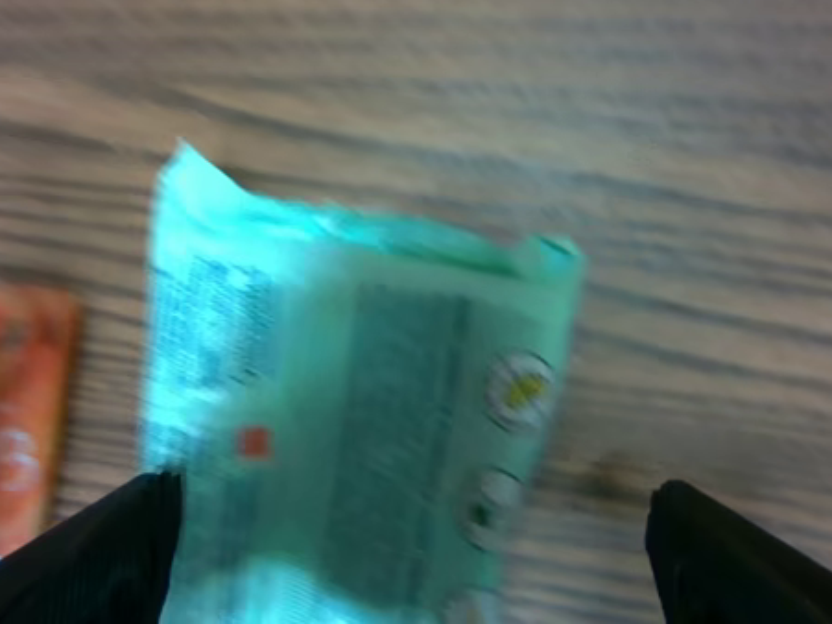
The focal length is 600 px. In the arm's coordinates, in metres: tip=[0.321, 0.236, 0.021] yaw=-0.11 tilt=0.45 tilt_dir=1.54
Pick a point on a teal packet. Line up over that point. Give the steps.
Teal packet: at (358, 420)
Where the gripper would land: (417, 497)
Gap right in the picture ~ -0.009 m
Gap up in the picture ~ 0.013 m
Picture right, in the arm's axes = (cos(yaw), sin(yaw)) = (cos(-0.11), sin(-0.11)) = (0.994, -0.110)
Picture up, in the arm's axes = (-sin(yaw), cos(yaw)) = (0.110, 0.994)
Move = gap right * picture right + gap up * picture up = -0.009 * (0.994, -0.110) + 0.013 * (0.110, 0.994) = (-0.008, 0.014) m
New position = tip + move = (0.321, 0.236) + (-0.008, 0.014) = (0.313, 0.250) m
Distance to move = sqrt((-0.008)**2 + 0.014**2) = 0.016 m
Lined up already (within 0.02 m)? 0.016 < 0.02, so yes
